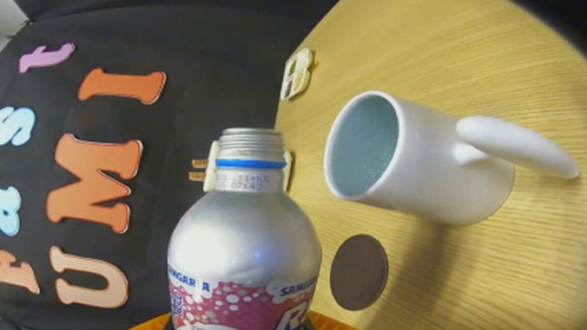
What distance is the silver bottle at (245, 257) from the camera at, in cm? Round it. Say it as you would aloud.
Nine centimetres
How far back from the lens is the spot at (262, 197), in cm? Round it. Say it as you would aloud.
Ten centimetres
Tell me: the small pale tag at (296, 73) or the white cup at (418, 157), which is nearer the camera?
The white cup
What's the distance to the spot at (344, 148) from the camera position, in cm? Round it. Say it as you would aloud.
Nineteen centimetres
Would you say the round dark brown coaster at (359, 272) or the spot at (161, 298) is farther from the camera?
The spot at (161, 298)
What is the depth value of the spot at (366, 216), in cm? Round it. Say it as you would aloud.
Twenty-eight centimetres
What distance separates the spot at (256, 66) from the camera, in cm? Round it. Say it as you would aloud.
Eighty-one centimetres
